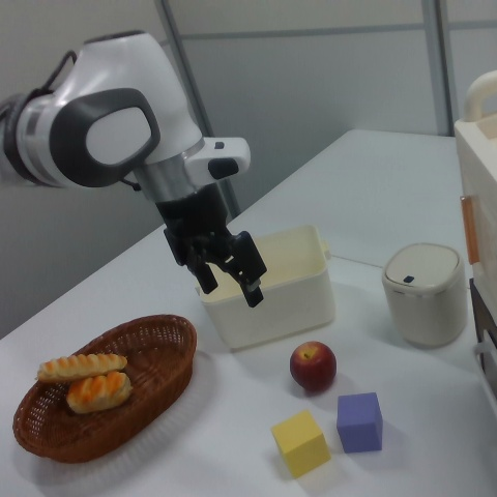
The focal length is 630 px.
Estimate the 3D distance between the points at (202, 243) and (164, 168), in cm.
12.2
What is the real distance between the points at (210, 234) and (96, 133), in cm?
19.7
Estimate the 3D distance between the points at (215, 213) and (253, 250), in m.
0.061
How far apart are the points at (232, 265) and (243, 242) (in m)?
0.042
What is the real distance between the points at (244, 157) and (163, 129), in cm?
9.3
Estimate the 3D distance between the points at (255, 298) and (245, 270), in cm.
5.2
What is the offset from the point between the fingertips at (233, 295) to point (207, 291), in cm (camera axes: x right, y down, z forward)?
-3.8, -0.4, 2.2
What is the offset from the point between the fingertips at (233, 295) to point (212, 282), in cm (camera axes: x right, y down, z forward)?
-3.2, -1.6, 2.6
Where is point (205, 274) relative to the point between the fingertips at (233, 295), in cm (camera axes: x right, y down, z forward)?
-4.0, -2.7, 1.5
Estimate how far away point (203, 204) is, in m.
0.727
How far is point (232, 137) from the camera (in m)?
0.750
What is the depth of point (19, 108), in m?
0.643
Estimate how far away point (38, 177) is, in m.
0.641
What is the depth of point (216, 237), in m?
0.748
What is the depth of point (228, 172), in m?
0.710
